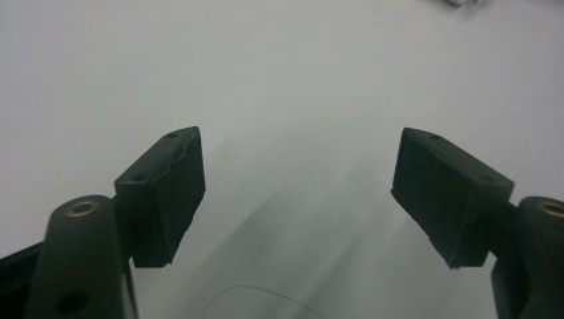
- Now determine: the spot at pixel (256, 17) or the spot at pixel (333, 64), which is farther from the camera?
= spot at pixel (256, 17)
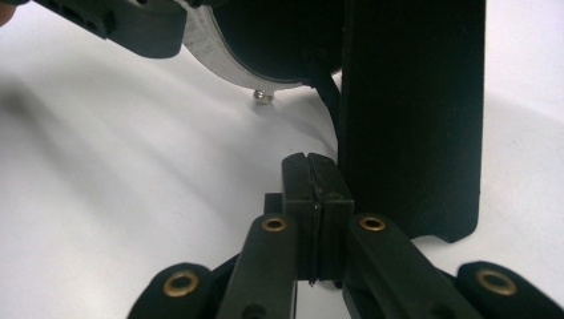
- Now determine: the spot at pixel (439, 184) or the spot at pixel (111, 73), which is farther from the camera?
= spot at pixel (111, 73)
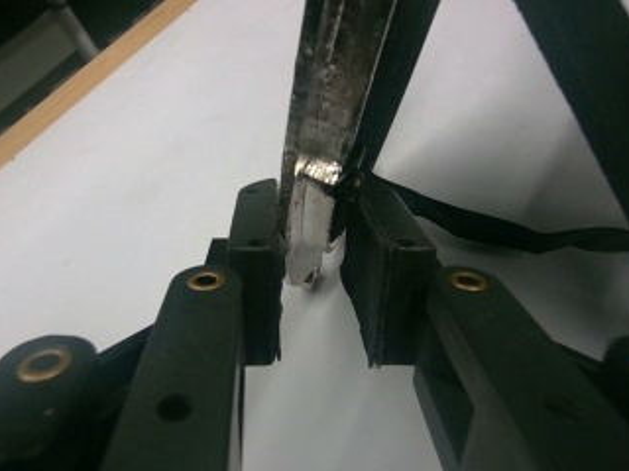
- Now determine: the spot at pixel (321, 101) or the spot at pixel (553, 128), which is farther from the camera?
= spot at pixel (553, 128)
